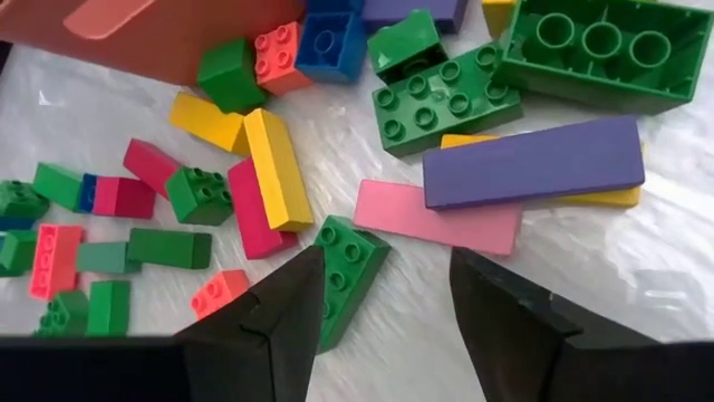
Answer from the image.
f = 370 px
the purple slab @ (536, 162) to the green studded block @ (348, 271) straight line: 10 cm.
depth of the purple slab: 13 cm.
depth to the green studded block: 18 cm.
